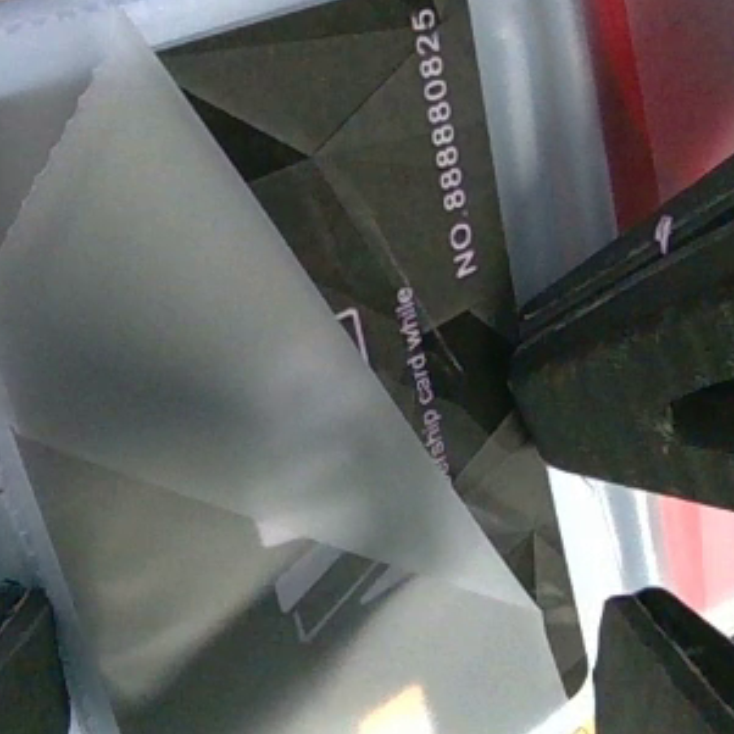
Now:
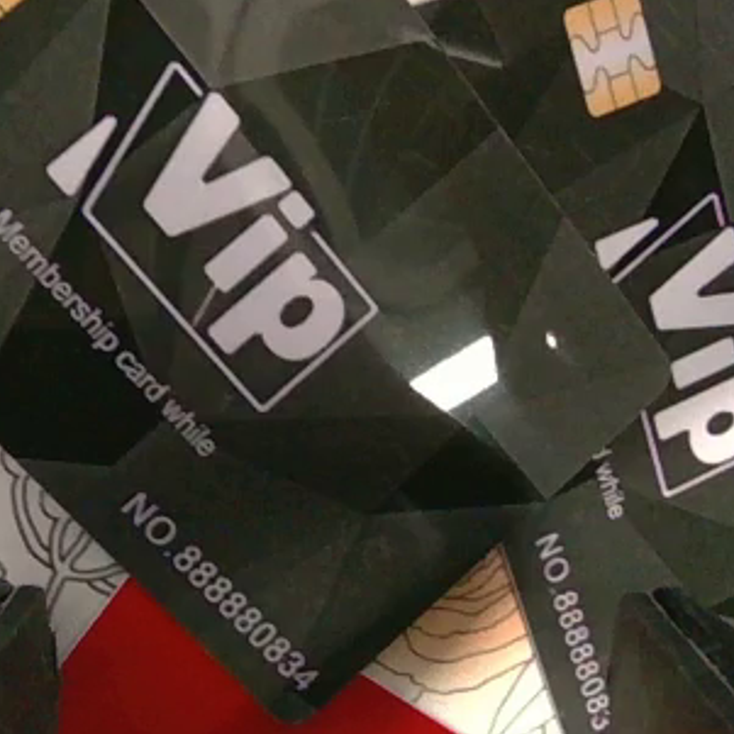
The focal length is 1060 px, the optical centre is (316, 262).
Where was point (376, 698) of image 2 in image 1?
out of view
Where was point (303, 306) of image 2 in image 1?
out of view
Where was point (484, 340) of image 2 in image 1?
out of view
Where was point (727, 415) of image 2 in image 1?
out of view
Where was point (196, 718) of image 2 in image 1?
out of view
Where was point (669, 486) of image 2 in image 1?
out of view
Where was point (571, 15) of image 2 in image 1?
out of view
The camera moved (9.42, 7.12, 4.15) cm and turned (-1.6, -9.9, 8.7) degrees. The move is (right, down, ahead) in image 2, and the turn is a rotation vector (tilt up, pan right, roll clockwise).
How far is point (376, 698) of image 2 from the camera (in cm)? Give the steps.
Match in image 1: out of view, so can't triangulate
Depth ≈ 10.8 cm
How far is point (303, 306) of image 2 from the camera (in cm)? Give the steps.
Match in image 1: out of view, so can't triangulate
Depth ≈ 9.9 cm
